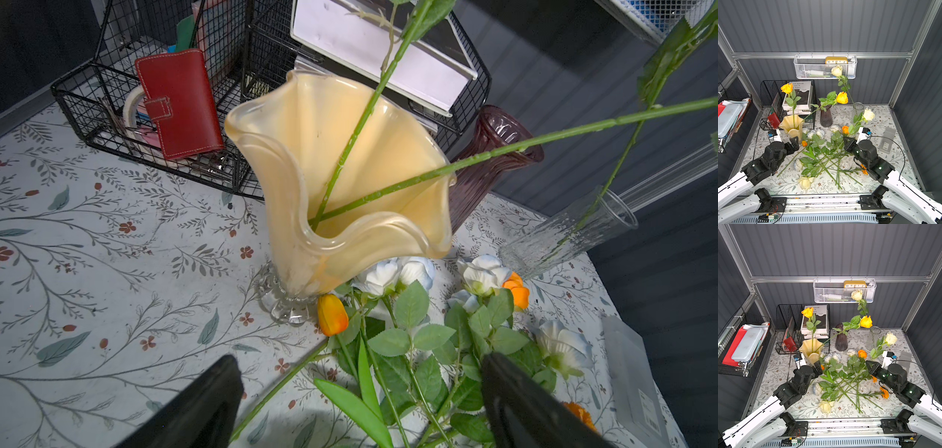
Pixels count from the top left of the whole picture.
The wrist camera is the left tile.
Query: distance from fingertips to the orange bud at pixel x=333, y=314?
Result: 0.201 meters.
